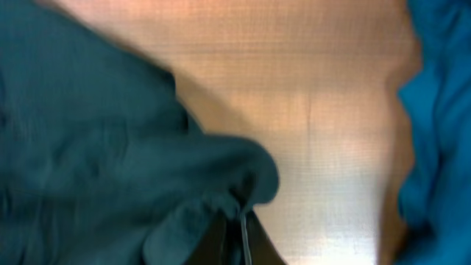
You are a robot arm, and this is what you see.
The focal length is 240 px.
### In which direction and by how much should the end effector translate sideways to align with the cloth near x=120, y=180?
0.129 m to the left

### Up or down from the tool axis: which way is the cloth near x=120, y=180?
down

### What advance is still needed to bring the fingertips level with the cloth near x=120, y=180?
around 0.150 m

